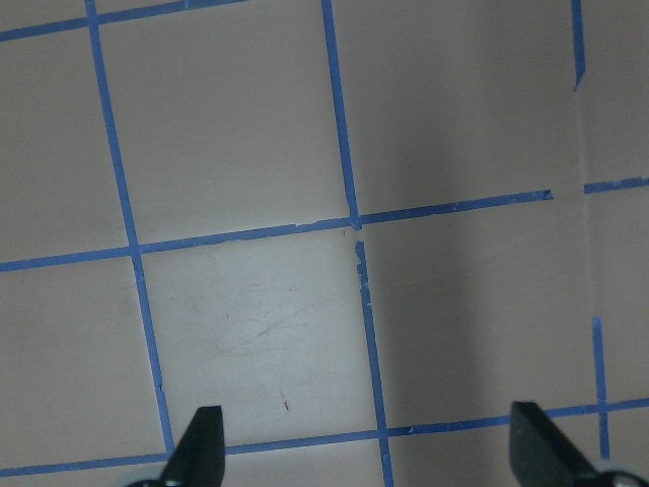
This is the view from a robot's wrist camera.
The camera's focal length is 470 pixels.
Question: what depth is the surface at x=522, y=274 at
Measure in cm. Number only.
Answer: 49.5

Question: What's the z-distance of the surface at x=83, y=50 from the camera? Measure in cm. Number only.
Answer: 47.4

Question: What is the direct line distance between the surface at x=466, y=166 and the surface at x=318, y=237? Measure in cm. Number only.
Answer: 16.7

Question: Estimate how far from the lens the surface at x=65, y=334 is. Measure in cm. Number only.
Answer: 52.5

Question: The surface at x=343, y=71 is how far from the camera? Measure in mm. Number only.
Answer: 470

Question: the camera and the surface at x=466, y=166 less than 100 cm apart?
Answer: Yes.

